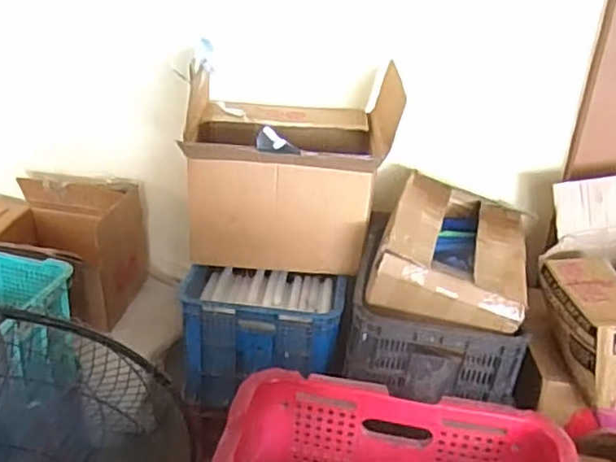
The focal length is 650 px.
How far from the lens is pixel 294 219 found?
1560 mm

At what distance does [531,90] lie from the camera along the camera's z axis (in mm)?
1789

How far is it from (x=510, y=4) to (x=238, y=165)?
2.995 feet

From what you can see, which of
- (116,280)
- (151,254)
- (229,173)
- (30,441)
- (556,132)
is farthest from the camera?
(151,254)

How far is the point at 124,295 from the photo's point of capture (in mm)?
2014

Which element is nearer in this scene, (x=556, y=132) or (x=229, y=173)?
(x=229, y=173)

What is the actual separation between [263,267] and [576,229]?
78.6 cm

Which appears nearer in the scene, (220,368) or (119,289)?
(220,368)

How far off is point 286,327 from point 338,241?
0.871 ft

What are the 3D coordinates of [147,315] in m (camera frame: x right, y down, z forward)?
(-0.511, 0.271, 2.042)

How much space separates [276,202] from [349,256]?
0.234 m

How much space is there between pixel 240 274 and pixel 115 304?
497 millimetres

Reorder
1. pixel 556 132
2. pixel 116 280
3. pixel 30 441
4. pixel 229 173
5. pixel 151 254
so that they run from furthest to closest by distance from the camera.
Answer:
pixel 151 254 > pixel 116 280 > pixel 556 132 > pixel 229 173 > pixel 30 441

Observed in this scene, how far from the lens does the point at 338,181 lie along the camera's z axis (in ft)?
4.884

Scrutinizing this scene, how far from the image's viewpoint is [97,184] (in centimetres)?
200.7

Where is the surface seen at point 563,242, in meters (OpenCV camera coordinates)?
(0.628, 0.029, 1.606)

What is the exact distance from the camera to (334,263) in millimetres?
1615

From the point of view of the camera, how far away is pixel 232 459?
668mm

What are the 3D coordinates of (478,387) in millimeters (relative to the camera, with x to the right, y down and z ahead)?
(361, 331, 1375)

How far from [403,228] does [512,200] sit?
50.2 centimetres

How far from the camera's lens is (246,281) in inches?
64.90

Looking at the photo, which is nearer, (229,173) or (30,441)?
(30,441)

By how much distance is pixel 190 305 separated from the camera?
1.472 metres
